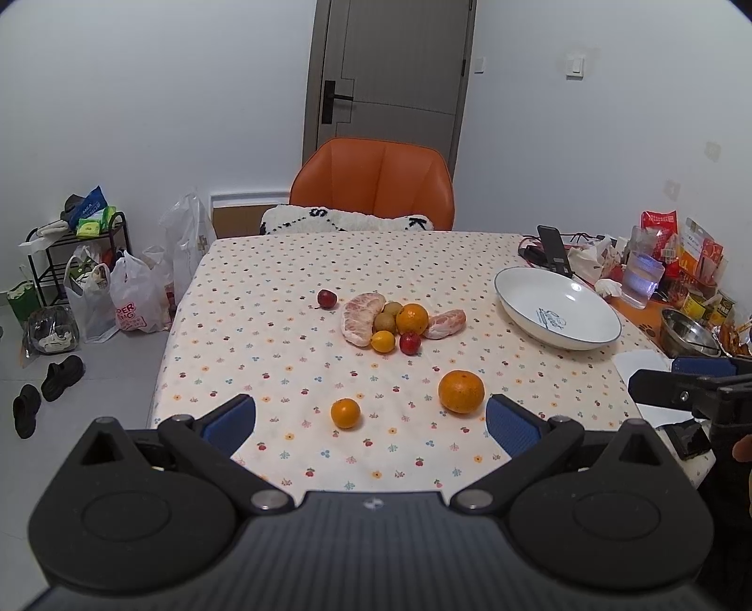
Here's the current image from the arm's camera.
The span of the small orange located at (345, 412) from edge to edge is 1.0 inches.
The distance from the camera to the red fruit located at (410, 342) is 14.9 inches.
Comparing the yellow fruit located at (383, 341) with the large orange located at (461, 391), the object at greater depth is the yellow fruit.
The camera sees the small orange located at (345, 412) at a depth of 11.2 inches.
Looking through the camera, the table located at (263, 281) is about 19.2 inches away.
